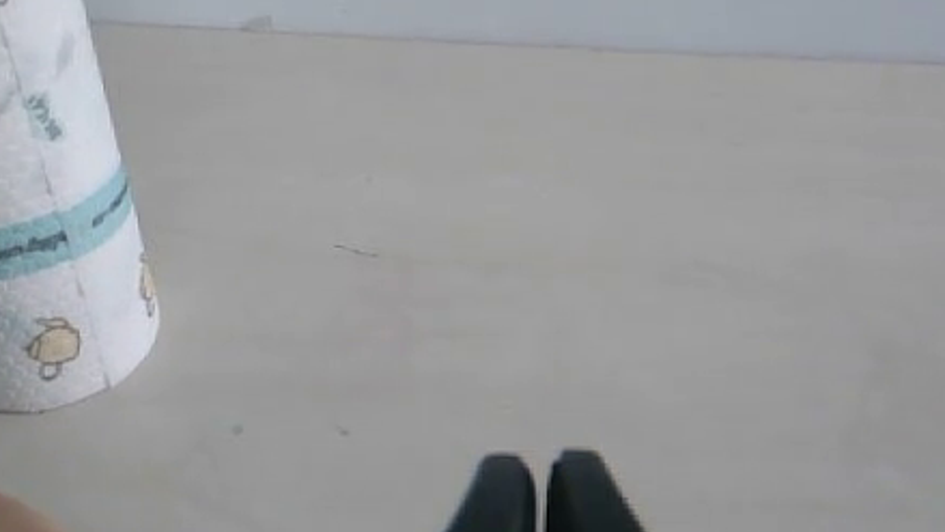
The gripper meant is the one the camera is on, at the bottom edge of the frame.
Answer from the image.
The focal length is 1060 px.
(1) how far r the fingers from the roll seen at [5, 98]
(in millimetres) A rough figure will do. Spell it out.
Solution: Two hundred ninety-six millimetres
